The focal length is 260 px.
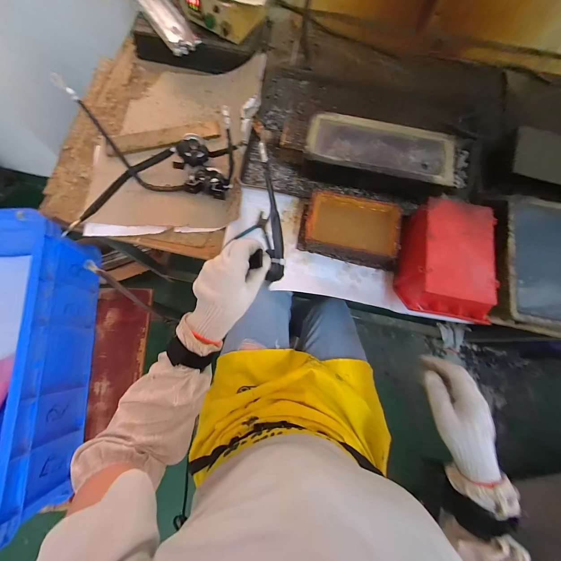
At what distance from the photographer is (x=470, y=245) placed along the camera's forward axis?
50.8 cm

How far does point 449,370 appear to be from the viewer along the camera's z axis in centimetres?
38.0

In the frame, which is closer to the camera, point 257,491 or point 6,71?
point 257,491

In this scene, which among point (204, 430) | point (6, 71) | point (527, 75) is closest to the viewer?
point (204, 430)

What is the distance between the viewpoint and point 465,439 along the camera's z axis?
33.6 cm

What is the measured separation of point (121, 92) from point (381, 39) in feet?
2.712

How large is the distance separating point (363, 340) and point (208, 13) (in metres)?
1.557

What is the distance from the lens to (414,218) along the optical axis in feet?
1.837

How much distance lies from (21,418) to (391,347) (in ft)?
4.999

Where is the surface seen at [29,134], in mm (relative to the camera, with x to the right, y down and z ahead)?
(-1151, -670, 1179)

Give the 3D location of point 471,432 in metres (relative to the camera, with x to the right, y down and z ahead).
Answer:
(0.249, 0.198, 0.336)

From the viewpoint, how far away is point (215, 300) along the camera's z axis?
323 millimetres

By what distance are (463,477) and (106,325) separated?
789 mm

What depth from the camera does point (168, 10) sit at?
28.93 inches

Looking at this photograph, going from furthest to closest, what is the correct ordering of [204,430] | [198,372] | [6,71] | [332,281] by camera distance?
1. [6,71]
2. [332,281]
3. [204,430]
4. [198,372]

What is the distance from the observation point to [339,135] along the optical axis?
62.0cm

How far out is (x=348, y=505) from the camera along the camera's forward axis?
219 mm

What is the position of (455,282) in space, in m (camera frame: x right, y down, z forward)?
(0.353, 0.004, 0.518)

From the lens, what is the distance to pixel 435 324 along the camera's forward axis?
1.354m

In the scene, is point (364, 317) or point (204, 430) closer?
point (204, 430)

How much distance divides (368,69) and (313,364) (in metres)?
0.876

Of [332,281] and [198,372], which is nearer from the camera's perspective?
[198,372]

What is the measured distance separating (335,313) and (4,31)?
140.3 cm
